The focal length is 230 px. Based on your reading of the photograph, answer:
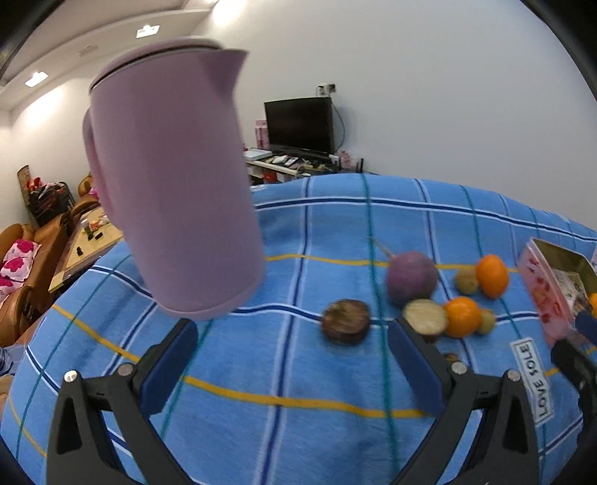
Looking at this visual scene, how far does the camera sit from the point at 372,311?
0.19 metres

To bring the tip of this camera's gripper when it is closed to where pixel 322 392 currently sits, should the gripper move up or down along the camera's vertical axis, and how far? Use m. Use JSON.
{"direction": "down", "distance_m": 0.057}

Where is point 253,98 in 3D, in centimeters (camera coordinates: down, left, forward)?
(-175.1, 43.4, 208.9)

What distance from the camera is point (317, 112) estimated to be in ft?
4.71

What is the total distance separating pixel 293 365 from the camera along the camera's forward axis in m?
0.15

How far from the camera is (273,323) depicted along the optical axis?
0.18 meters

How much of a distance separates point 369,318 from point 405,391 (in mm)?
65

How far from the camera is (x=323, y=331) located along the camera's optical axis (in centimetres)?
16.7

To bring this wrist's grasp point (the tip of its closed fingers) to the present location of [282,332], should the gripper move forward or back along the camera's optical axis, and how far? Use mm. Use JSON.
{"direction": "forward", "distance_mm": 43}

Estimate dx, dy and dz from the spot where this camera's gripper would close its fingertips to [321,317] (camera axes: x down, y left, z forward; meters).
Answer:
(0.014, -0.023, 0.042)

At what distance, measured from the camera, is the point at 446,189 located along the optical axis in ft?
0.85

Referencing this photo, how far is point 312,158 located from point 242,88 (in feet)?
4.99

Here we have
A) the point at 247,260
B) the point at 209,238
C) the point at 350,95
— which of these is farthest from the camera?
the point at 350,95

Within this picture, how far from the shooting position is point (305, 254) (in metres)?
0.26

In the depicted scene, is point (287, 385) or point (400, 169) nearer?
point (287, 385)

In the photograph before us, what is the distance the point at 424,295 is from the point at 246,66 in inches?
111.95

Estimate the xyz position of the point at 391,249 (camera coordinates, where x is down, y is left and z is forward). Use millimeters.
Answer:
(-7, -114, 244)

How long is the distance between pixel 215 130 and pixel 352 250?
188mm

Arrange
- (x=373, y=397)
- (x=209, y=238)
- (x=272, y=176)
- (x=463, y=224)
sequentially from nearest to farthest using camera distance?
(x=373, y=397) → (x=209, y=238) → (x=463, y=224) → (x=272, y=176)

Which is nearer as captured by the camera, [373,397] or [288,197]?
[373,397]

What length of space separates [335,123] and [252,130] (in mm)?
1268

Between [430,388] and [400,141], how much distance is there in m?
1.54

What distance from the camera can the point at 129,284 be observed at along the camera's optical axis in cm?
21.6

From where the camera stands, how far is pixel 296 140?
1744 millimetres

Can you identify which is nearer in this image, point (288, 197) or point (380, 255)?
point (380, 255)

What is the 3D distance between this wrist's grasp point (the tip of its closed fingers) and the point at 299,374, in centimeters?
5.0

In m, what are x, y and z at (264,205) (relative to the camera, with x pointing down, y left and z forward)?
(-0.068, 0.037, 0.300)
